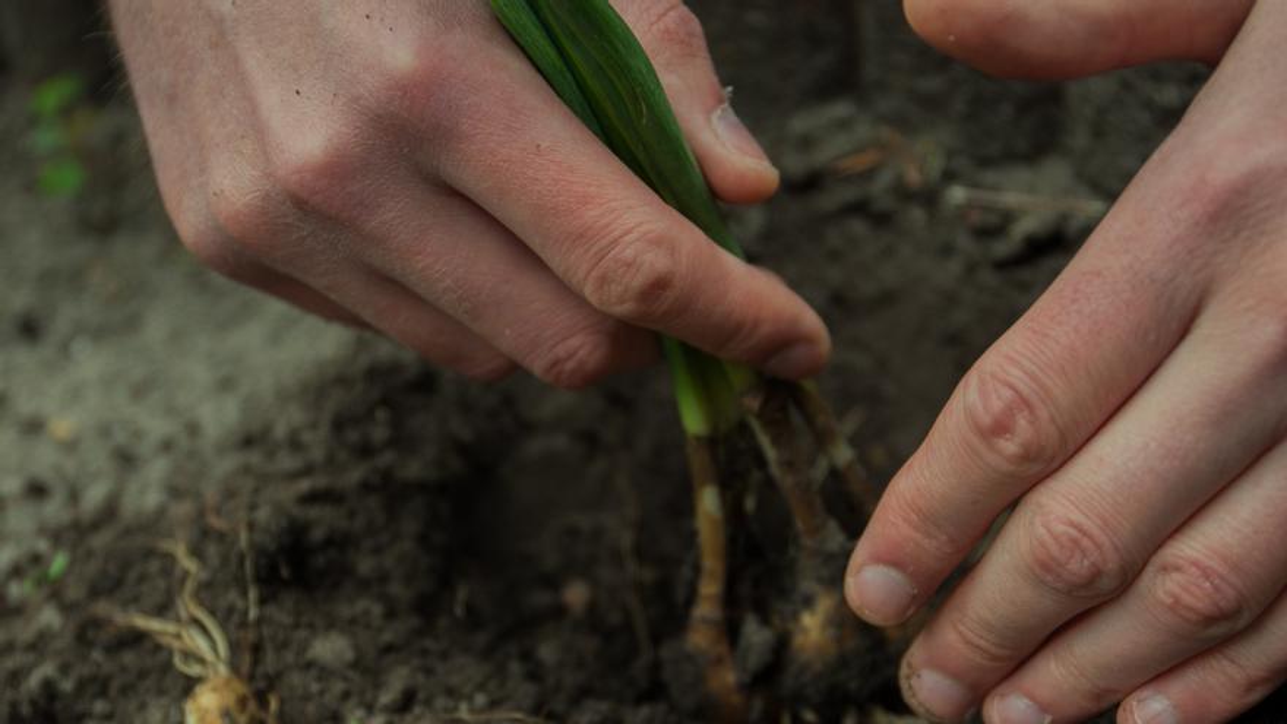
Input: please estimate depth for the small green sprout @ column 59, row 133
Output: 529 millimetres
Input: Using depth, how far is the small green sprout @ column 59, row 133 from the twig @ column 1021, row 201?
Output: 245 millimetres
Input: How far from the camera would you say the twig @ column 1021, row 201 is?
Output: 466 millimetres
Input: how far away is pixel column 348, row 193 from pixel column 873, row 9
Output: 191 millimetres
